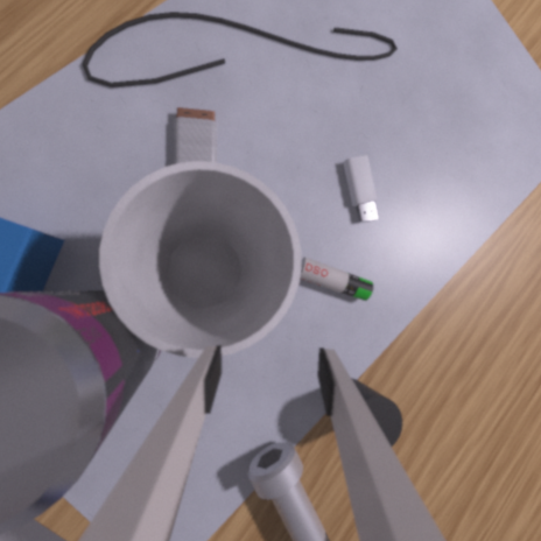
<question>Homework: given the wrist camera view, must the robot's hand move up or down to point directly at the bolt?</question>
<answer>In the wrist camera image, pointing straight at the bolt requires the gripper to move down.</answer>
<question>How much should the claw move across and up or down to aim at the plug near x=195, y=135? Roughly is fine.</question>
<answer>Lining the jaws up with the plug near x=195, y=135 requires a translation of 5 centimeters to the left and 9 centimeters up.</answer>
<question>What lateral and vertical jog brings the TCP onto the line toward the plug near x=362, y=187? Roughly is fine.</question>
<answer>In the wrist camera view, aligning the jaws with the plug near x=362, y=187 takes a move of 6 centimeters to the right and 6 centimeters up.</answer>
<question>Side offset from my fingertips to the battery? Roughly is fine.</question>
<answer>The lateral offset of the battery from the gripper fingertips is 4 centimeters to the right.</answer>
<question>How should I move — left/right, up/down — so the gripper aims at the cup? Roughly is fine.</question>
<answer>Aligning the claw with the cup in the gripper's own frame takes 4 centimeters to the left and 1 centimeter up.</answer>
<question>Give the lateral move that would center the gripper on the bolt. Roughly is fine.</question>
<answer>Compared with the fingertips, the bolt sits off to the side by 1 centimeter to the right.</answer>
